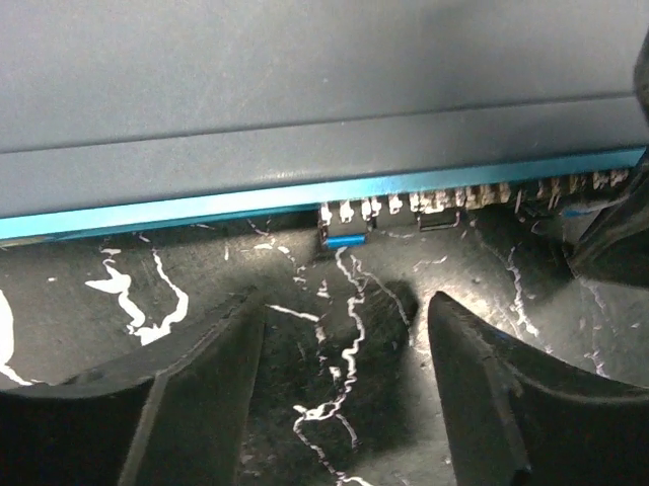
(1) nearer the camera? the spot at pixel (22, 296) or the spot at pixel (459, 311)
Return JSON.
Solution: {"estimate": "spot at pixel (459, 311)"}
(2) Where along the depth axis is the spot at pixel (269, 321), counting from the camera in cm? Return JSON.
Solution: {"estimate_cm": 15.5}
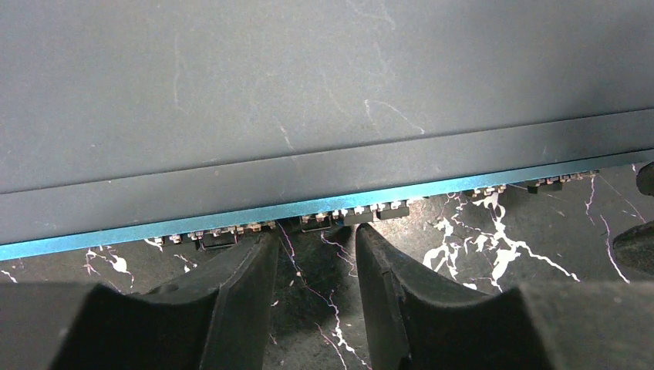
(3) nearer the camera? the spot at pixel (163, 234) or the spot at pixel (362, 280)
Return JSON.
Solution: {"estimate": "spot at pixel (163, 234)"}
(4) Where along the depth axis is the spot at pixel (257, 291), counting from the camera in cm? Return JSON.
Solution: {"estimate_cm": 10.3}
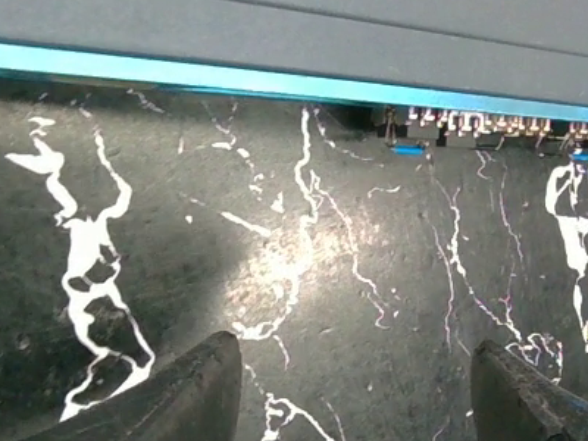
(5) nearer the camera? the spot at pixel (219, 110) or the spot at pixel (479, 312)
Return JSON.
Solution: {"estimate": "spot at pixel (219, 110)"}
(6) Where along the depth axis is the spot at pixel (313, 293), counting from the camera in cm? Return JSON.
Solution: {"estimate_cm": 22.1}
